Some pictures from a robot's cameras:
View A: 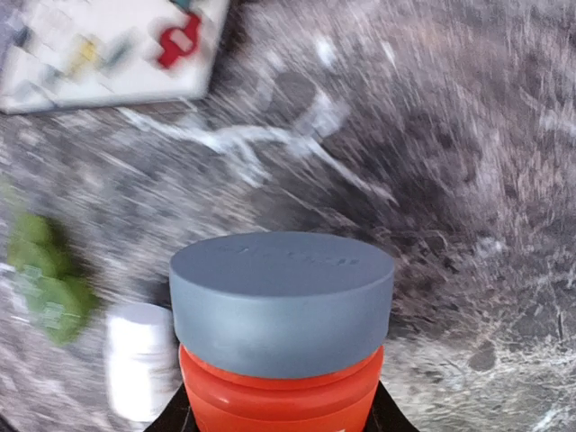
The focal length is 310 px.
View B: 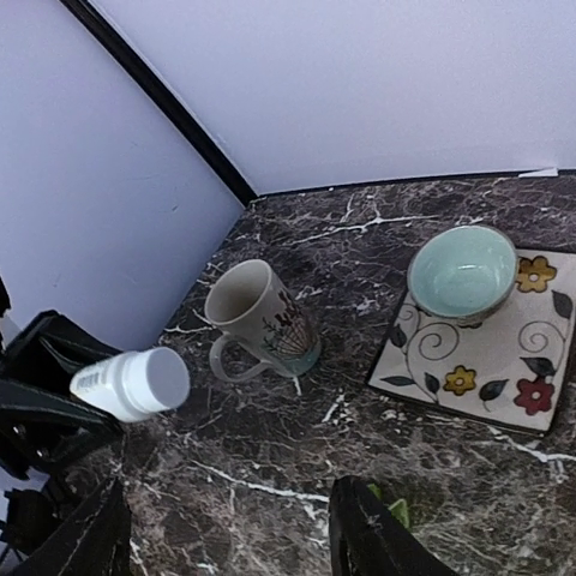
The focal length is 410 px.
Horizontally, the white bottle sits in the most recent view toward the left.
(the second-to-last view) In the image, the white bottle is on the left.
